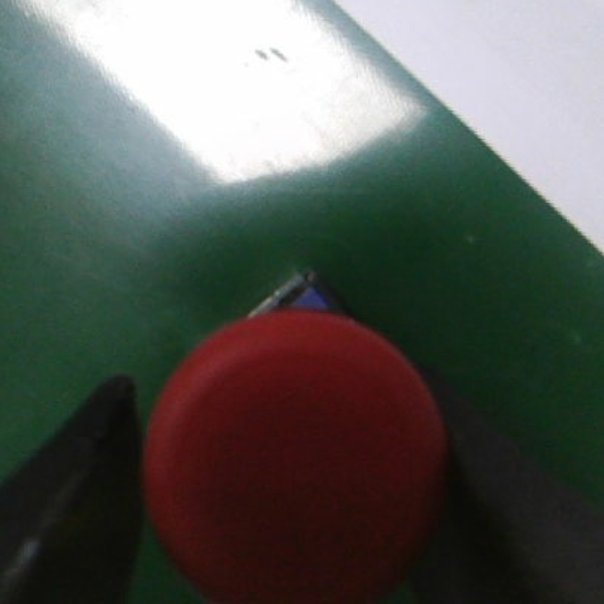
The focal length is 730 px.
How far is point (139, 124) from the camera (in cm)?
16.3
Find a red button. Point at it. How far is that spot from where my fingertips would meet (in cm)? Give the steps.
Where the fingertips would meet: at (285, 430), depth: about 11.7 cm
Red button: at (296, 446), depth: about 9.1 cm
Ahead = object depth - fingertip depth = 9.1 - 11.7 = -2.6 cm
Right of the fingertips: about 0.1 cm
Down from the fingertips: about -0.5 cm
Total distance = sqrt(ahead^2 + right^2 + down^2) = sqrt((-2.6)^2 + 0.1^2 + (-0.5)^2) = 2.6 cm
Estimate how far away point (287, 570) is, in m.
0.09
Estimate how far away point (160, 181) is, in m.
0.16
